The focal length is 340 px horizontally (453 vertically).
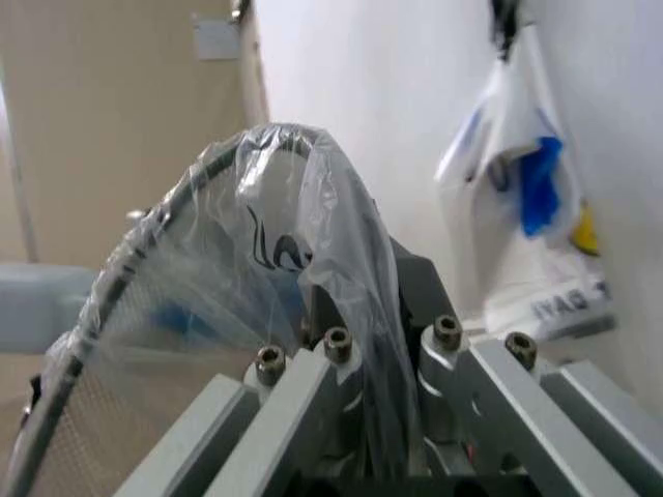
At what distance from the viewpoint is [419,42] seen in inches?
22.22

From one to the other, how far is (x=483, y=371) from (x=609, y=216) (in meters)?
0.42

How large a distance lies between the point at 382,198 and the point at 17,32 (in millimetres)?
2076

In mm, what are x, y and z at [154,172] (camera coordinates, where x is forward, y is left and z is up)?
(2004, 1042, 357)

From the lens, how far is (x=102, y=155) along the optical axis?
1870 millimetres

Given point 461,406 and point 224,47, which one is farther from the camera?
point 224,47

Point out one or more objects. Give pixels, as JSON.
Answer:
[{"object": "film", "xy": [321, 238]}]

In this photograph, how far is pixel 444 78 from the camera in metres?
0.54

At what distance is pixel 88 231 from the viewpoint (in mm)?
1850

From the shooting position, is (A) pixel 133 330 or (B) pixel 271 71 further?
(B) pixel 271 71

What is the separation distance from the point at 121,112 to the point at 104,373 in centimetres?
212.1

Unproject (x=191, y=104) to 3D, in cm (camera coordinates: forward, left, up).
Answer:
(211.1, 86.9, 69.8)

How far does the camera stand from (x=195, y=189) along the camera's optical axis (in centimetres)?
18.3

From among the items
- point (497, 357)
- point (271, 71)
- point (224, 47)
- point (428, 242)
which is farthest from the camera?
point (224, 47)

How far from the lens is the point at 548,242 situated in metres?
0.40

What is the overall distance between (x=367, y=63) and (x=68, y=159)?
185.8 centimetres

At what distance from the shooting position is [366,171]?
0.73 m

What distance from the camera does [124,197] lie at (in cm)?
192.7
